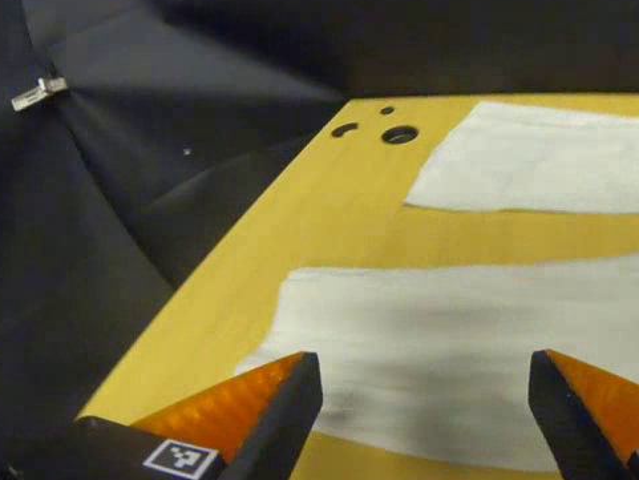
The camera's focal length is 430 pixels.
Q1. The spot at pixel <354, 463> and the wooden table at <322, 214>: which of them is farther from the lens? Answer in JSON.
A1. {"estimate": "wooden table at <322, 214>"}

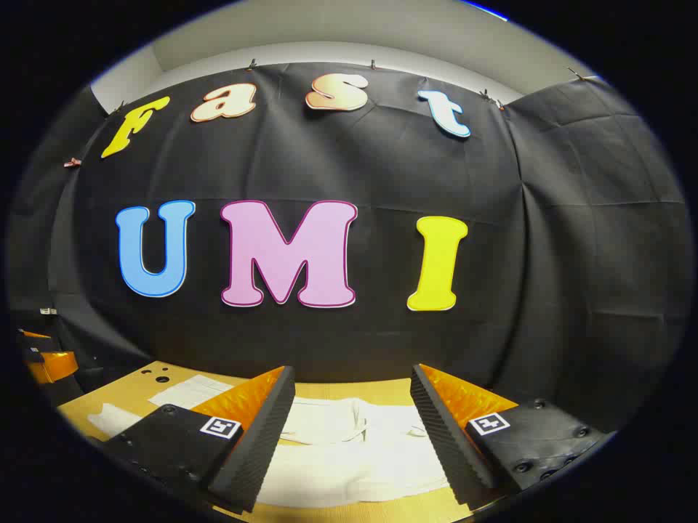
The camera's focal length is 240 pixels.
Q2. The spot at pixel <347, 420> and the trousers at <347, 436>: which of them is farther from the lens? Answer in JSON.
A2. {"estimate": "spot at pixel <347, 420>"}

